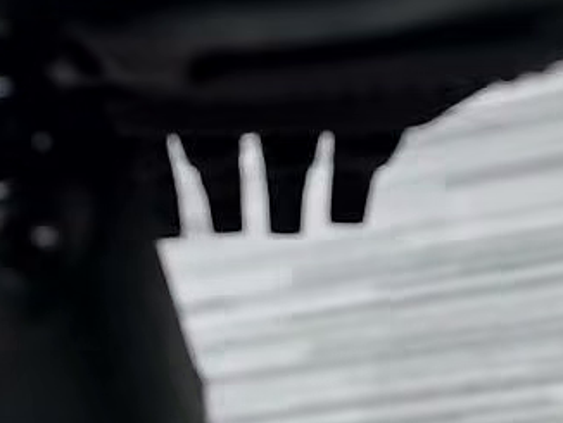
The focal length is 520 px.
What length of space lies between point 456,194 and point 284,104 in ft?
2.160

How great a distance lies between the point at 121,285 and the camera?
0.084 metres

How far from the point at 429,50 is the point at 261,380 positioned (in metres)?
0.624

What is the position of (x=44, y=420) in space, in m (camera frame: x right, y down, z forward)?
(-0.037, 0.033, 0.081)

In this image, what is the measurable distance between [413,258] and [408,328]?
0.300 ft

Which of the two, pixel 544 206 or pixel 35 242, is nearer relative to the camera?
pixel 35 242

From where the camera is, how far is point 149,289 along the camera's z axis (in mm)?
91

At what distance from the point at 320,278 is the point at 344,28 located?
633mm

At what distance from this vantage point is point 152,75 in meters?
0.063

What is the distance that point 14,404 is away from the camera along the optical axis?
7.8cm

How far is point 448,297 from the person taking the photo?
0.636 meters

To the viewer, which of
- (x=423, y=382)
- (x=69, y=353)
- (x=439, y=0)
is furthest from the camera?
(x=423, y=382)

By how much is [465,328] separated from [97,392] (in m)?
0.597

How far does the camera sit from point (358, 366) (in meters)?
0.624

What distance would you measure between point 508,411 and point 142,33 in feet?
2.051

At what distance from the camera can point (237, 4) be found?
0.055m

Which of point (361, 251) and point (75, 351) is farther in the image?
point (361, 251)

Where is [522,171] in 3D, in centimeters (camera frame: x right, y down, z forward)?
(31.3, -5.1, 68.4)

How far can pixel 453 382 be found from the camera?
1.947 ft

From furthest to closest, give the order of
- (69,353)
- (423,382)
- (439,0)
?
(423,382)
(69,353)
(439,0)

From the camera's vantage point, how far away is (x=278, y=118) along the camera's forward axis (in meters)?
0.078

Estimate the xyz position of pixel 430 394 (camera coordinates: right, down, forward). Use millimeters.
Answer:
(171, 211, 593)
